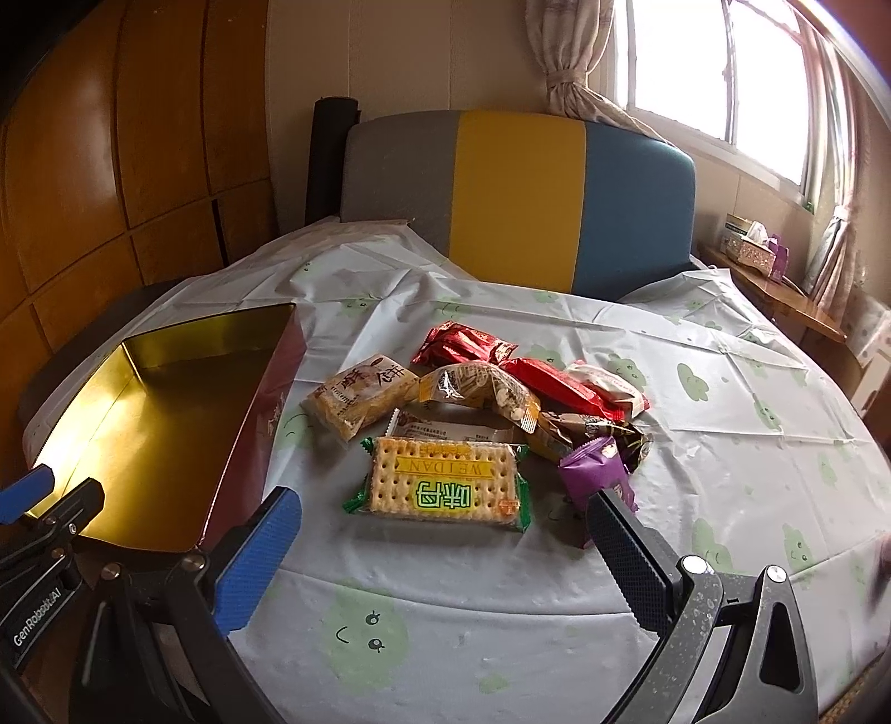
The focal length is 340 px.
If the purple packet at 596,474 were pushed toward the right edge of the photo, would it get horizontally farther from the beige biscuit pack at 357,396?
Answer: yes
After rotating the image 180 degrees, is the beige biscuit pack at 357,396 on the right or left of the purple packet at 596,474?
Answer: right
